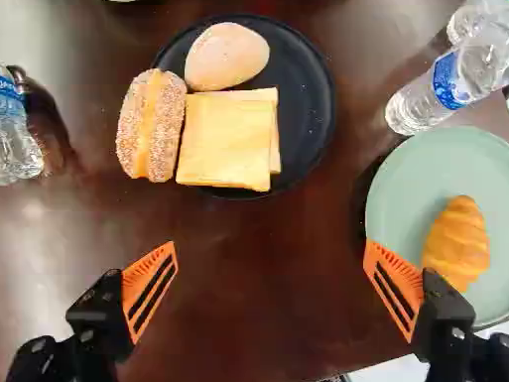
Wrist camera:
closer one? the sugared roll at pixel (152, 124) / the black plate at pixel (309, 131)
sugared roll

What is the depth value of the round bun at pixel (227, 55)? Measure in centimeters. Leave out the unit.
27.9

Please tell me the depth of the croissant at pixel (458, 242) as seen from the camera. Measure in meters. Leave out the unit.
0.276

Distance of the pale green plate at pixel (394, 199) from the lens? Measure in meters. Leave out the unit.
0.311

